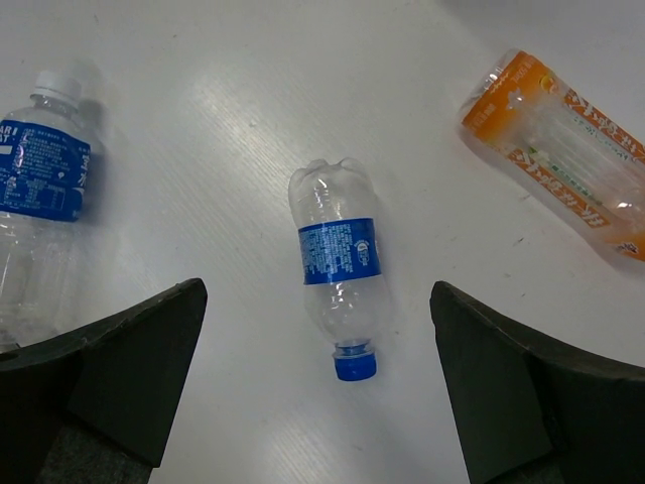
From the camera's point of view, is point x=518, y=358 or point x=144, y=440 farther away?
Point x=144, y=440.
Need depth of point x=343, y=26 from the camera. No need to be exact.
About 338 mm.
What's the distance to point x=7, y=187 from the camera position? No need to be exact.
About 278 mm.
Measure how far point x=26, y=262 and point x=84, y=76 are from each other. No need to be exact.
About 171 mm.
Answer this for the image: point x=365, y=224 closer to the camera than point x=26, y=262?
Yes.
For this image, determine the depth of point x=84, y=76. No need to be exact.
About 348 mm.
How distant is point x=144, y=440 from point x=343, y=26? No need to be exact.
About 337 mm.
